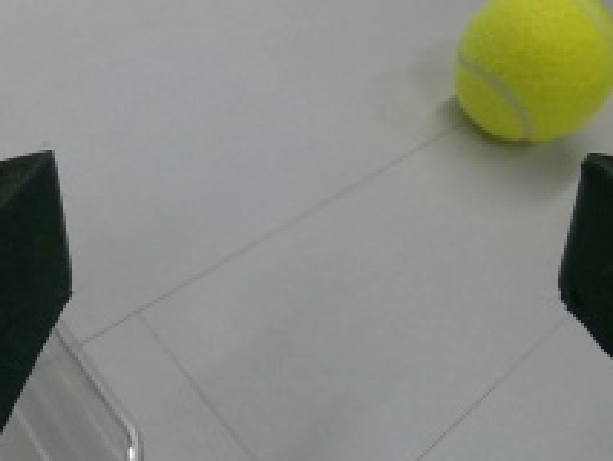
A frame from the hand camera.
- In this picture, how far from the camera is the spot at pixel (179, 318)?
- 20.3 cm
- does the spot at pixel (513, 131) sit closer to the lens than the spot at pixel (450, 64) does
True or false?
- true
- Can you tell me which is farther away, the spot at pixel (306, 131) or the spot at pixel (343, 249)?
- the spot at pixel (306, 131)
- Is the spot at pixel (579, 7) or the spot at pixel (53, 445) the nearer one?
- the spot at pixel (53, 445)
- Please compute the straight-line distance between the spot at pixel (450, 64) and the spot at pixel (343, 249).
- 14.2 cm
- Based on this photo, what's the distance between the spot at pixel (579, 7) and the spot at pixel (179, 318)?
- 19.5 cm
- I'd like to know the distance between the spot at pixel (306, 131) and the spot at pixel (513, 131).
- 8.8 cm
